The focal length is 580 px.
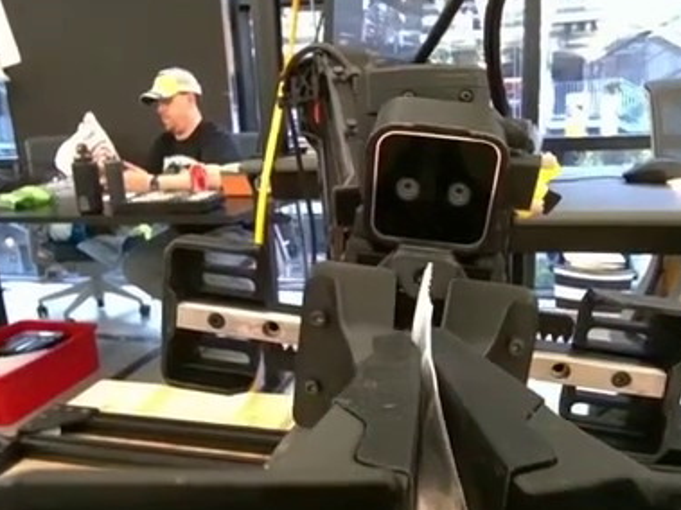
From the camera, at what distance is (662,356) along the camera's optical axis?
0.192 metres

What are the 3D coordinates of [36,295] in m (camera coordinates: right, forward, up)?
(-1.718, 3.318, -0.230)

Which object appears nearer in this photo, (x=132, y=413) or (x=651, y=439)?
(x=651, y=439)

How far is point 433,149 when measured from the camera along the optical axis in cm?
19.8

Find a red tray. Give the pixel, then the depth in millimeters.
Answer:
(26, 363), 2206 millimeters

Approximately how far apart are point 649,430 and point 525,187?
96 millimetres

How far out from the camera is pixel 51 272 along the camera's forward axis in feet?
10.598

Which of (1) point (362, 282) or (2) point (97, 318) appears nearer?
(1) point (362, 282)

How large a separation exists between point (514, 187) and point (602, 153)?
3066 millimetres

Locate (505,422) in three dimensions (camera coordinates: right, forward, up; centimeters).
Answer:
(2.0, 6.8, -2.0)

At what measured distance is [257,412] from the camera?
69.2cm

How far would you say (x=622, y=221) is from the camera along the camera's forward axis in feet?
2.526

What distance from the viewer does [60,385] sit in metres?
2.335

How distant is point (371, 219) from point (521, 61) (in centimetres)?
311.9

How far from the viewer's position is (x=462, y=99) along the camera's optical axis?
0.261m

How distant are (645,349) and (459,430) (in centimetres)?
14.9

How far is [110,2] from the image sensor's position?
125.67 inches

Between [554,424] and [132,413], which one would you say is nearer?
[554,424]

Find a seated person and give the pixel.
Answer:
(178, 130)
